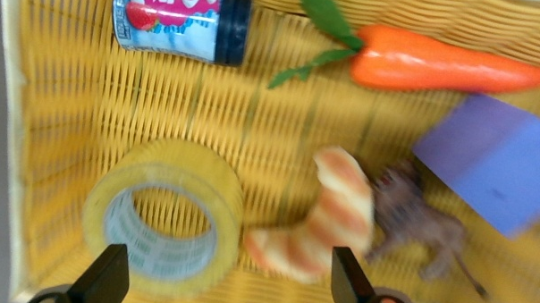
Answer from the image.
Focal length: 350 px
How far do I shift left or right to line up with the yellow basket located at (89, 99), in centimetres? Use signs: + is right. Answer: -11.4
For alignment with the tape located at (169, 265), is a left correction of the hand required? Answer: Yep
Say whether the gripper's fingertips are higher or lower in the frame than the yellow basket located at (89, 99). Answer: Lower
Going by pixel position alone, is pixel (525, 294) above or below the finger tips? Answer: Below
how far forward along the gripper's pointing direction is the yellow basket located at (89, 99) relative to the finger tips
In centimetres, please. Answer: 10.8
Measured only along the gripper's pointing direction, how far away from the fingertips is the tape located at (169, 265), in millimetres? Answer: 102
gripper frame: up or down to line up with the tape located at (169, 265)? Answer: down
